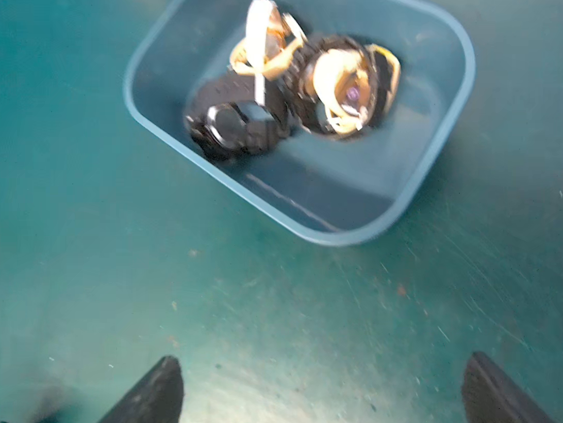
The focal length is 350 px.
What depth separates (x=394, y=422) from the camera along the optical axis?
8.60 inches

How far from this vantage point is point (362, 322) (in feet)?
0.787

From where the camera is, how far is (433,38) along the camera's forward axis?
0.738ft

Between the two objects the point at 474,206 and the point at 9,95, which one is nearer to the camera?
the point at 474,206

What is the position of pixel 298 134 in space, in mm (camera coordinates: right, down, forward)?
(16, -62, 293)

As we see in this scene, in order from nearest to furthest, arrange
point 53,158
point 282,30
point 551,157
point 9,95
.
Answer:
1. point 551,157
2. point 282,30
3. point 53,158
4. point 9,95

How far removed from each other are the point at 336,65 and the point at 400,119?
0.076 metres

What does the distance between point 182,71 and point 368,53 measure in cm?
17.1

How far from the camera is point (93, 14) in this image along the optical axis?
0.431 m

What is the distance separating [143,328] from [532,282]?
0.284 metres

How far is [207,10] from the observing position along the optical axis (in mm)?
308

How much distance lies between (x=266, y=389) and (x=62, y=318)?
0.190 metres

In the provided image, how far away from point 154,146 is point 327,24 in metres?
0.192

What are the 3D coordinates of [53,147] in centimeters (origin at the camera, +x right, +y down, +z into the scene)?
(-23.6, -6.4, 38.2)

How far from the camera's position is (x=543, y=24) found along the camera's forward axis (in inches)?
9.99

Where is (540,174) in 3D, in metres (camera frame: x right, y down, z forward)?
(0.182, -0.025, 0.227)

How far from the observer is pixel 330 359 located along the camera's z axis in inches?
9.45

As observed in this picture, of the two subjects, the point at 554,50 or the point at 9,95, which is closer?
the point at 554,50

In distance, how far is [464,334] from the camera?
218 mm

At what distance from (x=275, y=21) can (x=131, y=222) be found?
0.205m

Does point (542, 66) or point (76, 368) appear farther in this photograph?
point (76, 368)

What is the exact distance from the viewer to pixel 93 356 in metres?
0.299

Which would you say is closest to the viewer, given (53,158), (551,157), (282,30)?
(551,157)
